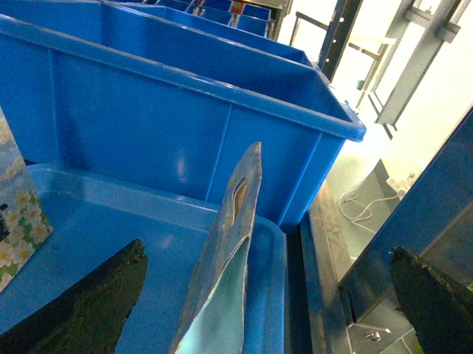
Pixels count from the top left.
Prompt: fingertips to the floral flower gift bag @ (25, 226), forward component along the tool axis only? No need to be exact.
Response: 14 centimeters

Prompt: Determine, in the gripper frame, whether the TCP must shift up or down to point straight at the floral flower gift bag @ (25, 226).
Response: down

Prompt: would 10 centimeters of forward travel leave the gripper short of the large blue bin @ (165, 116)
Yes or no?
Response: yes

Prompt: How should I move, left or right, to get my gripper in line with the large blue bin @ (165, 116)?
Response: left

